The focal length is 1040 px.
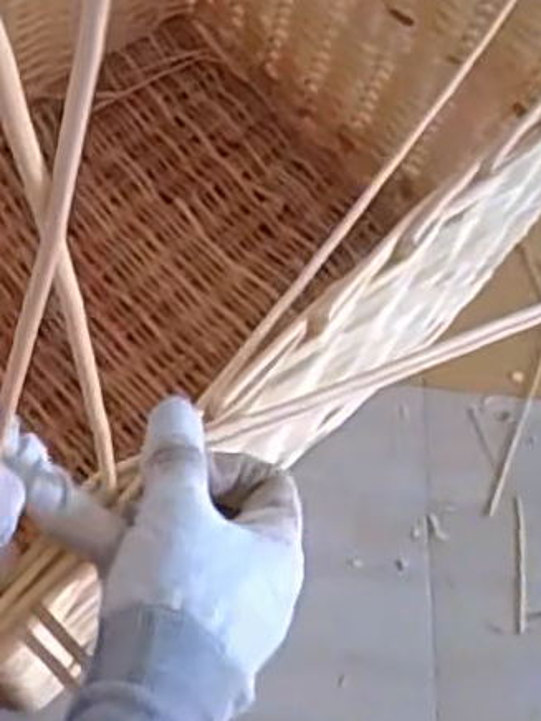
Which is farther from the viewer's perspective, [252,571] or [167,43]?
[167,43]

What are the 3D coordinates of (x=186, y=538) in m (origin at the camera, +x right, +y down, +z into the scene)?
(-0.032, 0.064, 0.392)

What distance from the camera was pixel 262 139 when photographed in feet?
3.036

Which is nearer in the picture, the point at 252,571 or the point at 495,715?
the point at 252,571

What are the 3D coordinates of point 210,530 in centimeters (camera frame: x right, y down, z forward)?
(-2.3, 6.2, 40.1)

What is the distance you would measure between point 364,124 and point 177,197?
17.2cm

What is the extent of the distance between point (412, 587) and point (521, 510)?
0.108 meters

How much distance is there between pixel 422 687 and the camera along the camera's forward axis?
780 millimetres

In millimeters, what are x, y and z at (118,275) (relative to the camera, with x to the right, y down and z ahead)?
(-127, -71, 857)

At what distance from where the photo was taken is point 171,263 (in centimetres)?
86.6

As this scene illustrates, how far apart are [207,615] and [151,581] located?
0.023 metres

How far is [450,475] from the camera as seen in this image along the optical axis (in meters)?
0.838

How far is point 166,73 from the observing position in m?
0.931

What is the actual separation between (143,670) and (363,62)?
59.8 centimetres

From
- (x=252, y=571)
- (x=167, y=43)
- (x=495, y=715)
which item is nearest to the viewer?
(x=252, y=571)

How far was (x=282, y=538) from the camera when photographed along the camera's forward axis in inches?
16.92

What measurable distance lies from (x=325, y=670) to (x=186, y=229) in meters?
0.358

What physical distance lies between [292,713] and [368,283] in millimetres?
386

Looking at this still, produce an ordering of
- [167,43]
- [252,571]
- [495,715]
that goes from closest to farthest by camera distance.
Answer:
[252,571] → [495,715] → [167,43]

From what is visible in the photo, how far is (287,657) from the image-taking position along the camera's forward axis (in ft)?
2.552

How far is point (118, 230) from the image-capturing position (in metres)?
0.871

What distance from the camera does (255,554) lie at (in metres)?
0.408
